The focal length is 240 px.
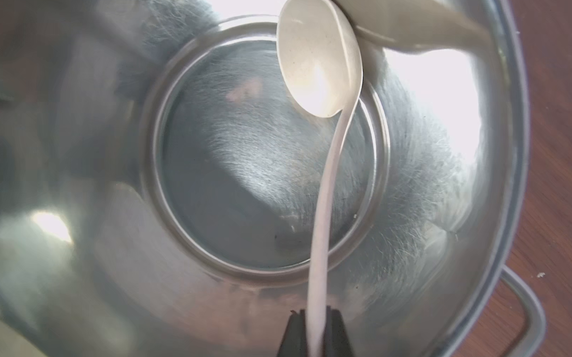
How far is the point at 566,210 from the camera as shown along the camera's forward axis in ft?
0.856

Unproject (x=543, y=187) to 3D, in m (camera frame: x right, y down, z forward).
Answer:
(0.308, 0.010, 0.260)

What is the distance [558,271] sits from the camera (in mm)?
267

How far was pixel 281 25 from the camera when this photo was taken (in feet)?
0.491

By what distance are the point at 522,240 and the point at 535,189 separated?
60 millimetres

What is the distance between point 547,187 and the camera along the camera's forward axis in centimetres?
26.0

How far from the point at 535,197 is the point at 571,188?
46mm

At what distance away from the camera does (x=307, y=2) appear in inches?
5.16

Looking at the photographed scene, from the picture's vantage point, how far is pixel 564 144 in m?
0.255

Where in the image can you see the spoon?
(319,55)

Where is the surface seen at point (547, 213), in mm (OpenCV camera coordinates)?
(318, 40, 262)

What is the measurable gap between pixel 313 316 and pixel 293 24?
14.5 cm

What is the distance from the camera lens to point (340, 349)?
68 millimetres

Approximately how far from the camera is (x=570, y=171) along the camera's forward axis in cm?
25.7
